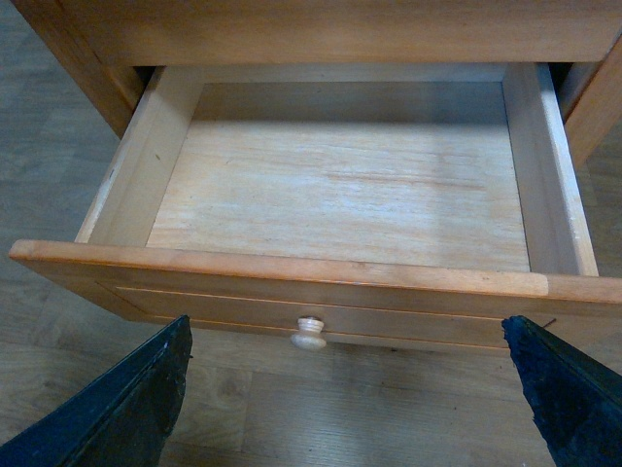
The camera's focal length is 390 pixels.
(1) Tell me the distance between the spot at pixel (25, 320) and the drawer at (292, 271).
Options: 66.6 centimeters | 114.5 centimeters
Solution: 66.6 centimeters
(2) How far is the drawer at (292, 271) from me, looking through this camera?
Options: 21.1 centimeters | 34.7 centimeters
Solution: 21.1 centimeters
(3) Is the distance from the camera to the spot at pixel (426, 173) smaller than the distance from the camera to the spot at pixel (340, 47)?
Options: Yes | No
Solution: No
(4) Looking at this photo, is the spot at pixel (248, 170) or the spot at pixel (263, 319) farther from where the picture was taken?
Options: the spot at pixel (263, 319) | the spot at pixel (248, 170)
Solution: the spot at pixel (248, 170)
(5) Which object lies further away from the lens, the spot at pixel (25, 320) or the spot at pixel (525, 94)?
Options: the spot at pixel (525, 94) | the spot at pixel (25, 320)
Solution: the spot at pixel (25, 320)
(6) How far away from the viewer does the spot at pixel (563, 87) sit?
Options: 29.3 centimeters | 62.1 centimeters
Solution: 29.3 centimeters
